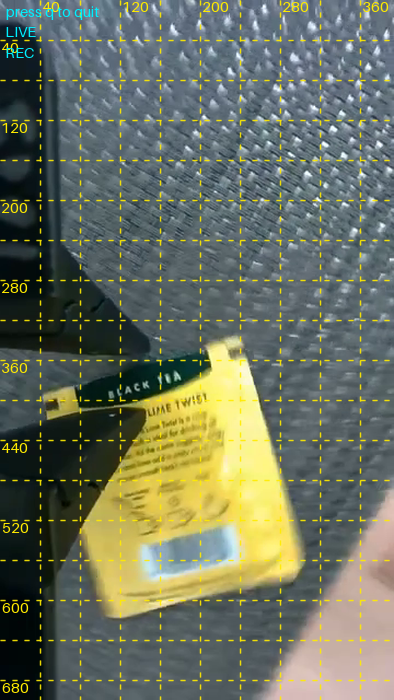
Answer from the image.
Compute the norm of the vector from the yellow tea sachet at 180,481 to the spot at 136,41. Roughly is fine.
5 inches
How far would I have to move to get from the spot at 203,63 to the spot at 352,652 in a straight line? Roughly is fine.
8 inches
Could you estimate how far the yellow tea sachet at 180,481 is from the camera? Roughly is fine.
4 inches
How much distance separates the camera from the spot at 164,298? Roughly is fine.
4 inches
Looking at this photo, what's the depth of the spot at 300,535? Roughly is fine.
4 inches
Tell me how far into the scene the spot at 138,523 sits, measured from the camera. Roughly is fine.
4 inches
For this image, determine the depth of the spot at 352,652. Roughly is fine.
5 inches
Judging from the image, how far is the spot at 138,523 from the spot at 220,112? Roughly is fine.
5 inches
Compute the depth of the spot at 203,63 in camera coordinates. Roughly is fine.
4 inches
